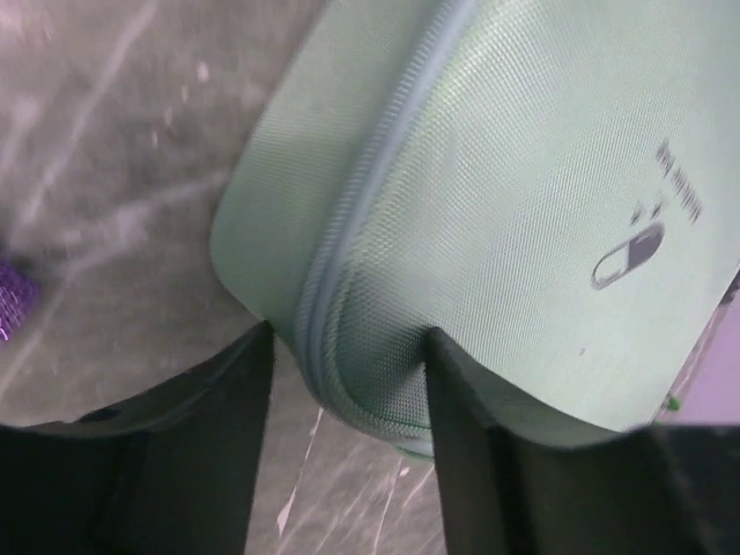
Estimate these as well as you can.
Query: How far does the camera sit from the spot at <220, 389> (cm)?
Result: 9.3 centimeters.
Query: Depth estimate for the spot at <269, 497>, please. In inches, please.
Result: 9.6 inches.
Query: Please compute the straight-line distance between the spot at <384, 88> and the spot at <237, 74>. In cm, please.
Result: 7.8 centimeters.
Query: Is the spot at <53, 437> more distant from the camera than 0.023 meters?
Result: Yes.
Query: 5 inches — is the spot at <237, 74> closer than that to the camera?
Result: No.
